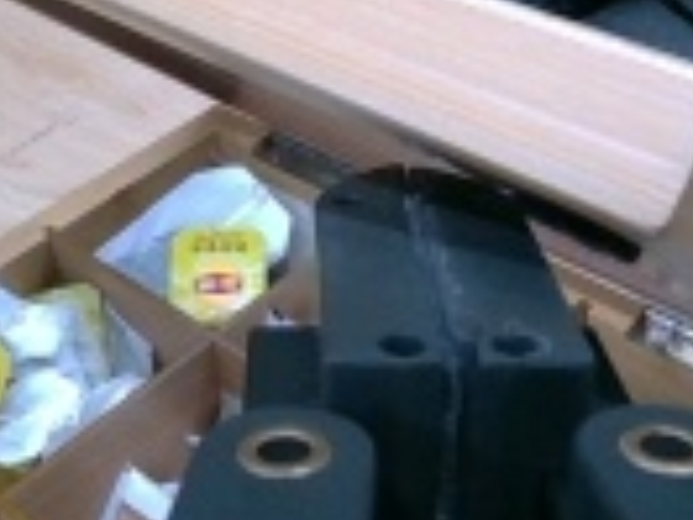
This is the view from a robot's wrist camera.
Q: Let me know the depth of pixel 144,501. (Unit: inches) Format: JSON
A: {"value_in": 11}
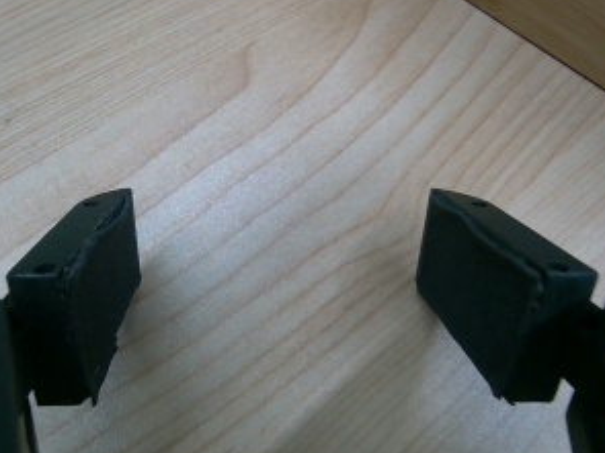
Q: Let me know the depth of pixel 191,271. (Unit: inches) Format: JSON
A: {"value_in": 4}
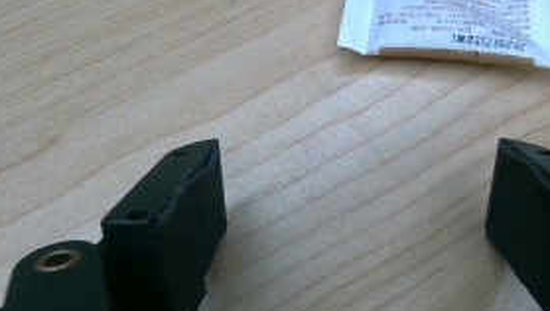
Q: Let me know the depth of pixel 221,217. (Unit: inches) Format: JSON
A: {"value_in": 4}
